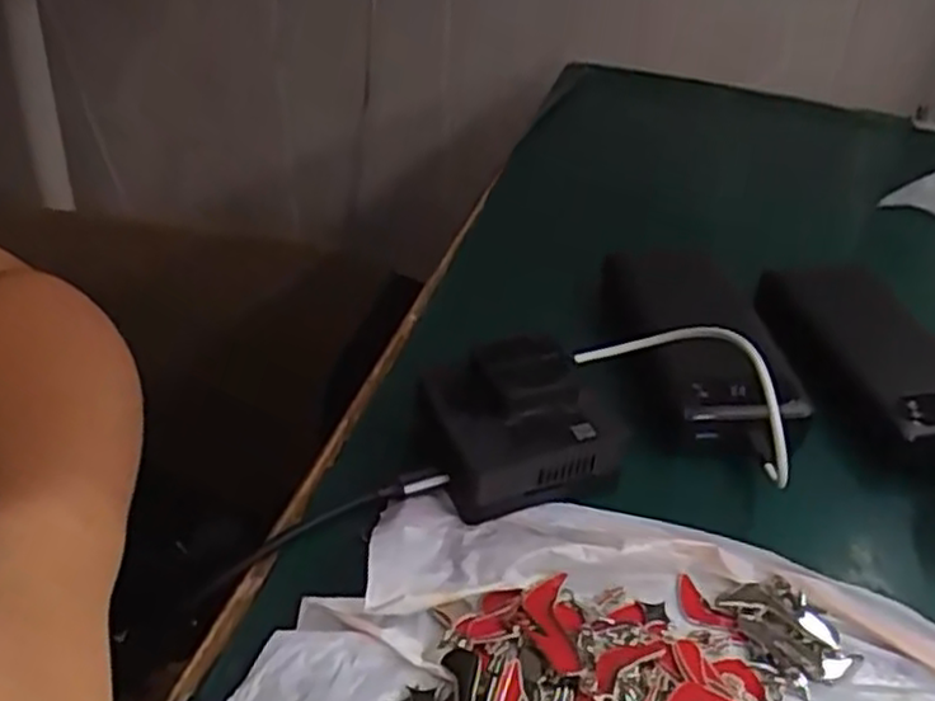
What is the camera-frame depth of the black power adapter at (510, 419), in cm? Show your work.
Edges: (452, 503), (622, 421)
Actual size across the line of sight ≈ 8.3 cm
Apparent size = √((622 - 452)² + (503 - 421)²) = 189 px
Focal length ≈ 870 px
Depth = focal length · actual size / apparent size = 870 · 8.3 / 189 = 38.2 cm
